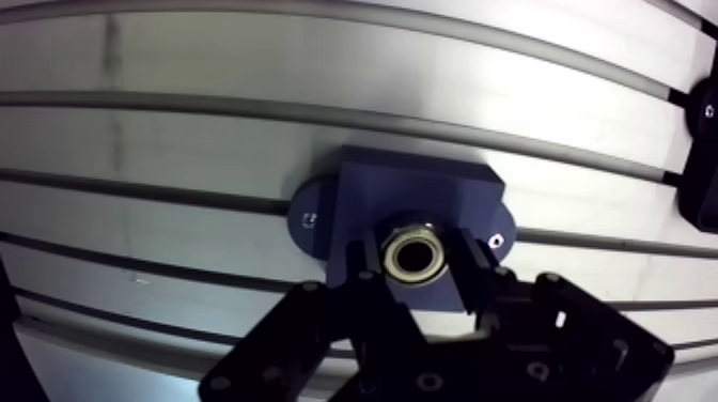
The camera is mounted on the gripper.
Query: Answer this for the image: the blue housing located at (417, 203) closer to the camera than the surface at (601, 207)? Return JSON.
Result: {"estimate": true}
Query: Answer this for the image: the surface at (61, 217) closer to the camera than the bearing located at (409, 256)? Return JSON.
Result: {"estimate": false}
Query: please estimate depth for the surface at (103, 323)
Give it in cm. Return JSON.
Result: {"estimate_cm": 24.9}
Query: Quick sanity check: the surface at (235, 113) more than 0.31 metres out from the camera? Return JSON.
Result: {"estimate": false}
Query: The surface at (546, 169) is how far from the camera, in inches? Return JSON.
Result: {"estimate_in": 7.8}
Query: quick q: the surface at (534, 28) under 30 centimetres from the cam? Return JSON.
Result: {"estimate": true}
